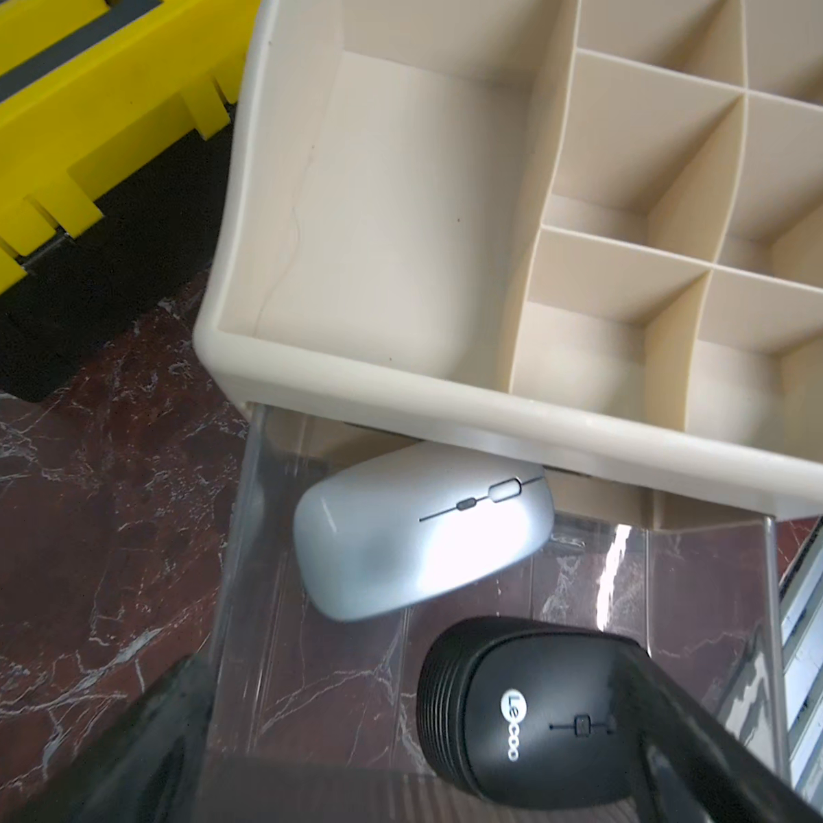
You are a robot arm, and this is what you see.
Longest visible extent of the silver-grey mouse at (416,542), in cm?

I'd put the silver-grey mouse at (416,542) at 10.7 centimetres.

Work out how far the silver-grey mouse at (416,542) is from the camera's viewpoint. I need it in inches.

7.1 inches, roughly.

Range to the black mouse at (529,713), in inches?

Close to 6.5 inches.

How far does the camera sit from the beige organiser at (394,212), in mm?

Roughly 173 millimetres.

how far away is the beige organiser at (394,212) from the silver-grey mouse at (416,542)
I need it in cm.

It's about 11.8 centimetres.

